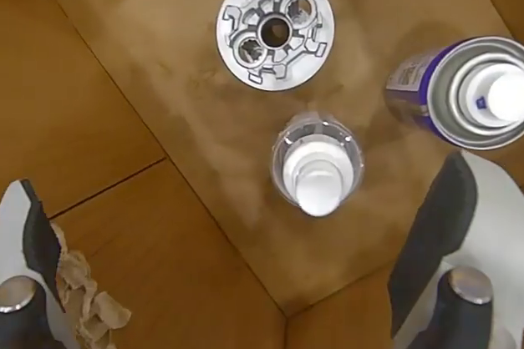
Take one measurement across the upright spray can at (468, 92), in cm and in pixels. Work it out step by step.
Real size ≈ 4.4 cm
Edges: (452, 44), (487, 150)
Size in the image = sqrt((487 - 452)^2 + (150 - 44)^2) = 112 px
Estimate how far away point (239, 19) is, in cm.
20.8
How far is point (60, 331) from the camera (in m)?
0.083
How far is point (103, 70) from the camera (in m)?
0.270
